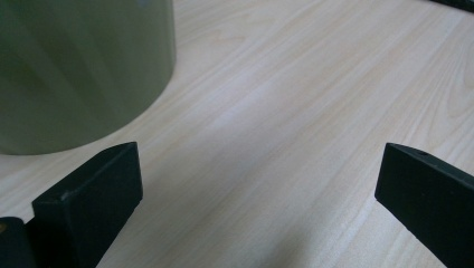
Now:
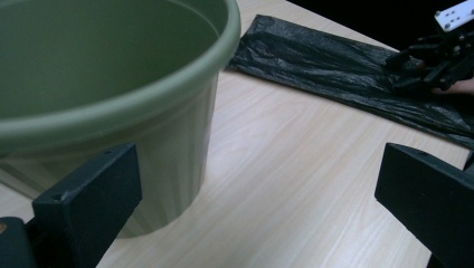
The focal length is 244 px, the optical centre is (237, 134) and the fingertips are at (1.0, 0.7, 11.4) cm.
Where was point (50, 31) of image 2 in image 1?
out of view
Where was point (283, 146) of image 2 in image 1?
[300, 36]
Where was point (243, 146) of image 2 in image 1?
[237, 35]
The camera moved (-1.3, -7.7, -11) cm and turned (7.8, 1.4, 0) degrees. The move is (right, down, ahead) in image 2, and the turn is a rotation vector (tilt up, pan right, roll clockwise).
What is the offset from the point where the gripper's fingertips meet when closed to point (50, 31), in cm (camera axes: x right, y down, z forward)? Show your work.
In image 1: out of view, so can't triangulate
Estimated depth: about 23.8 cm
Right of the camera: about -18.4 cm
Down from the camera: about -10.1 cm
From the fingertips = (right, down, depth) - fingertips = (-18.4, -10.1, 23.8) - (1.0, 0.7, 11.4) = (-19.4, -10.8, 12.4) cm
Between the fingers? no
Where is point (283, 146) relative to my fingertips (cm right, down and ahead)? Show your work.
In image 1: (300, 36)
Lens distortion: small
With the camera's turn undone = (300, 36) rotated by (-7.8, -1.4, 0) degrees = (291, 73)
Disparity in y = 73 - 146 = -73 px
Pixels from centre = 73 - 134 = -61 px
Depth = (focal length * move down - pixels from centre * move ahead) / disparity = (244 * (-7.7) - (-61) * (-11)) / (-73) = (-1878.8 - 671) / (-73) = -2549.8 / (-73) = 34.9 cm
Right of the camera = (x - centre x) * depth / focal length = (283 - 237) * 34.9 / 244 = 6.6 cm
Down from the camera = (y - centre y) * depth / focal length = (146 - 134) * 34.9 / 244 = 1.7 cm
From the fingertips = (right, down, depth) - fingertips = (6.6, 1.7, 34.9) - (1.0, 0.7, 11.4) = (5.6, 1.0, 23.5) cm
Between the fingers? no
